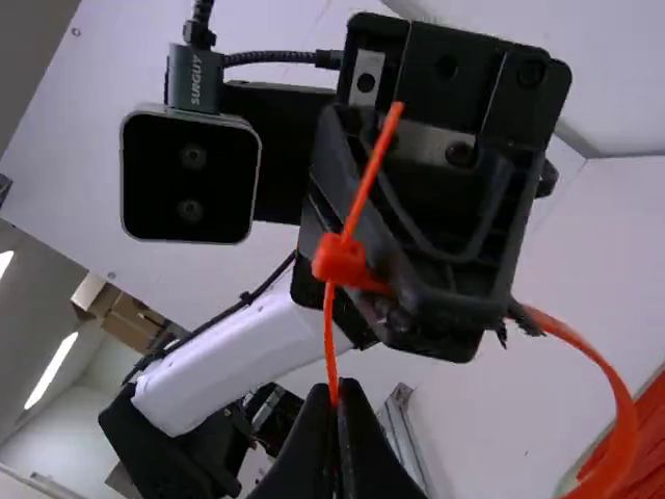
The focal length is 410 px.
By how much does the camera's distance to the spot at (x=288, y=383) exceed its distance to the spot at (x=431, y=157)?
0.791m
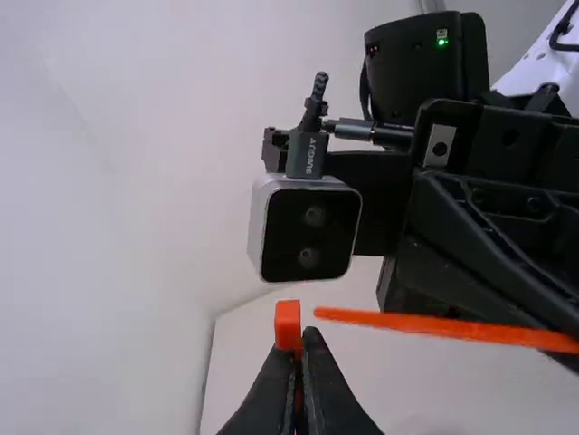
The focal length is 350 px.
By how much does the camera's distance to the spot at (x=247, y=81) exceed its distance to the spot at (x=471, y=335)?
0.703m
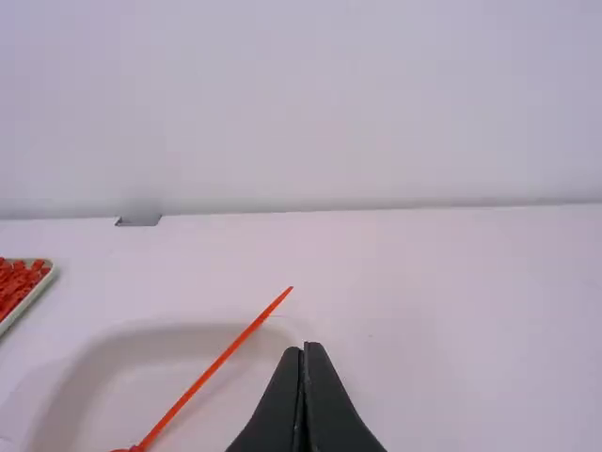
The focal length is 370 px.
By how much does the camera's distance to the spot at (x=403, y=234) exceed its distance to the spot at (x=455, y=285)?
0.099m
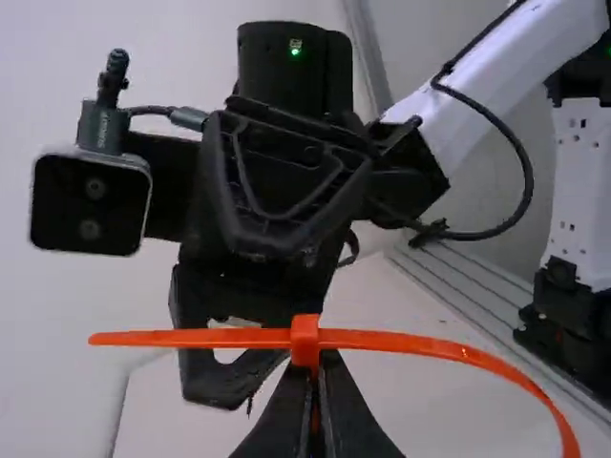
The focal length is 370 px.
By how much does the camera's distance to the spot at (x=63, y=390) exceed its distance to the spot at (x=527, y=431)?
0.183m
